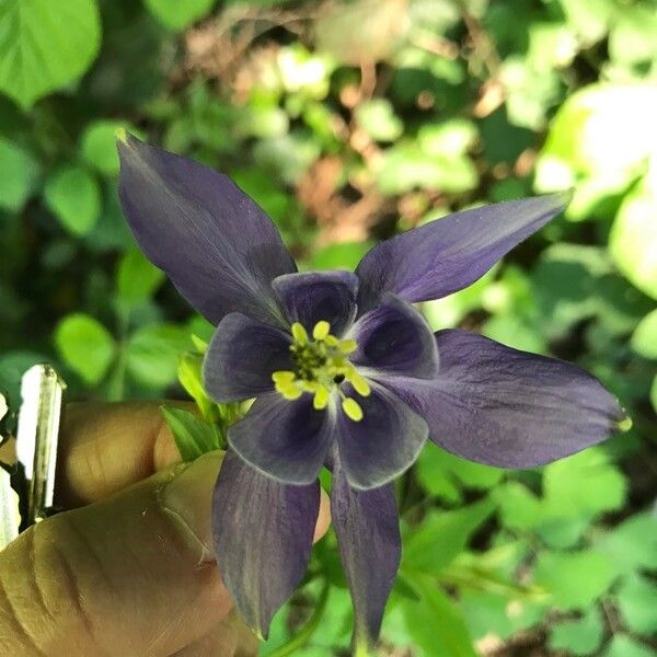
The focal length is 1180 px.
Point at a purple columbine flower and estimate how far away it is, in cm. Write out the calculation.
Pixel: (347, 373)
Edge pixels: (119, 150), (531, 465)
Span in pixels = √((531 − 119)² + (465 − 150)²) = 519 px
True span ≈ 6.0 cm
Depth = focal length × true span / span in pixels = 1180 × 6.0 / 519 = 13.6 cm
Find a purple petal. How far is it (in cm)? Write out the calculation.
Pixel: (508, 404)
Edge pixels: (381, 380), (618, 424)
Span in pixels = √((618 − 381)² + (424 − 380)²) = 241 px
True span ≈ 2.8 cm
Depth = focal length × true span / span in pixels = 1180 × 2.8 / 241 = 13.7 cm
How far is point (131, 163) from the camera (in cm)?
13.4
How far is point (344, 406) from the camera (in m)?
0.142
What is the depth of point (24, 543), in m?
0.152
